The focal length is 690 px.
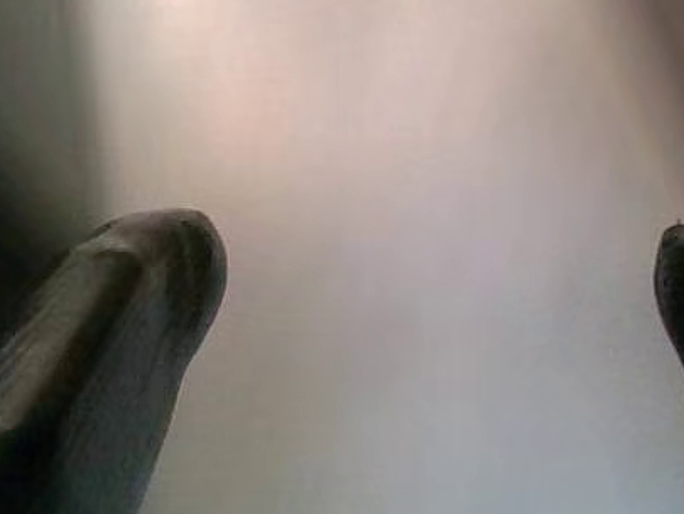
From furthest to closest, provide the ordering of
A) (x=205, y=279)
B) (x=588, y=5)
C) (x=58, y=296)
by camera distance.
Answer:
(x=588, y=5), (x=205, y=279), (x=58, y=296)

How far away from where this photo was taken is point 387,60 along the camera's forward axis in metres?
0.835

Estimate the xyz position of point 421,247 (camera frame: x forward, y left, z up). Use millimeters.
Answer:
(810, -96, 11)

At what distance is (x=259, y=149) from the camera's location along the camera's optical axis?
853 mm

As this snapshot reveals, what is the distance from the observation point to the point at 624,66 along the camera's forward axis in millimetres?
814

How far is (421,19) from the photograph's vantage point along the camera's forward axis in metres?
0.833

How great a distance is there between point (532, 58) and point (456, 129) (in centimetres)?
13.2

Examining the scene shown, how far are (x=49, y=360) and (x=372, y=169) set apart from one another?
0.790 meters

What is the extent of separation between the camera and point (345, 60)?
84.0 cm

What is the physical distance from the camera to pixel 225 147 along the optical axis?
2.806ft

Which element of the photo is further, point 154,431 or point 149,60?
point 149,60

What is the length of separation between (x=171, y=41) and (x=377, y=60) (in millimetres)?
262

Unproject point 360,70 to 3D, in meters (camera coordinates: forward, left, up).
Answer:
(0.839, -0.024, 0.234)

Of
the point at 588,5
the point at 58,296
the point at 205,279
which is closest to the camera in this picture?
the point at 58,296

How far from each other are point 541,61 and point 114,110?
54.3 centimetres

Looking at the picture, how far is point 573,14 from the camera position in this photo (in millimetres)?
820

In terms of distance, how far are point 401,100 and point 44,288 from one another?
792 mm

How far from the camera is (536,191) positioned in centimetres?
82.4

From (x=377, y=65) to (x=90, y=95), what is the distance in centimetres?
36.6

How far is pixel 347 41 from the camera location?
839 mm

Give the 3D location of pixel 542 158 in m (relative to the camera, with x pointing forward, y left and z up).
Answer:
(0.822, -0.250, 0.122)

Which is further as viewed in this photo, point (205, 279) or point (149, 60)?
point (149, 60)

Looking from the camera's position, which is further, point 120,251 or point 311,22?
point 311,22
